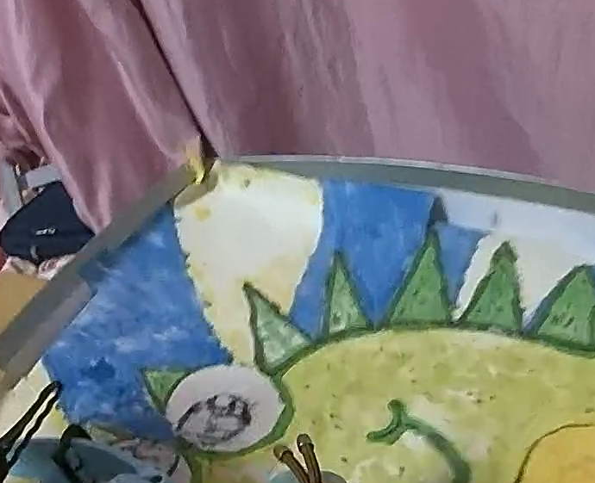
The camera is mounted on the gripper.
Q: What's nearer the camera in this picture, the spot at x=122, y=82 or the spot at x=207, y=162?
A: the spot at x=207, y=162
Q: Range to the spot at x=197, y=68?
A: about 28.4 in
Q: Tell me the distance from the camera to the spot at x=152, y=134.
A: about 30.0 in
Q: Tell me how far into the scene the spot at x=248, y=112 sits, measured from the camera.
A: about 30.5 in
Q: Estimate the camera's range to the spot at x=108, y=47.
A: about 28.0 in
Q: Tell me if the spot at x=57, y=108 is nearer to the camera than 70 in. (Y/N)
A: Y
